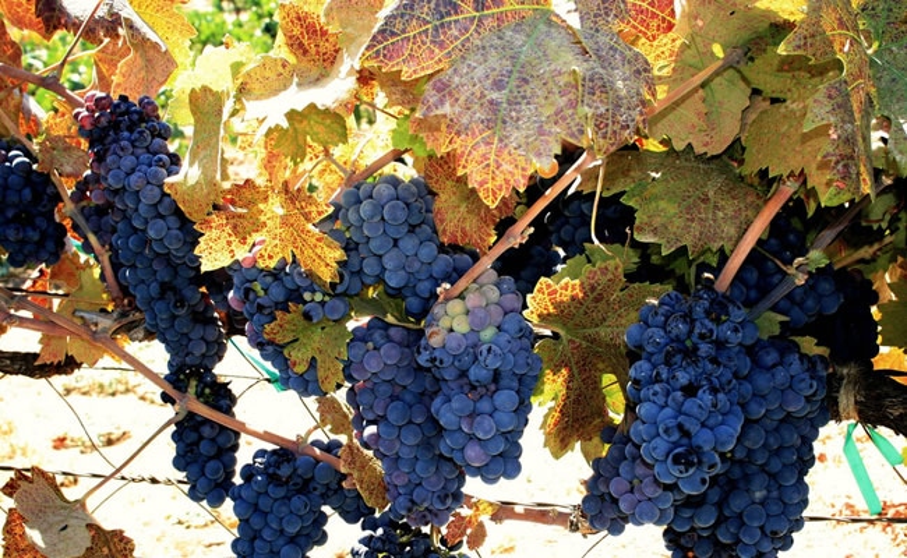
* **true length of the grape leaf at (532,102):** 0.13 metres
* **the purple grape cluster at (148,226) tip-to-tip length:** 0.20 metres
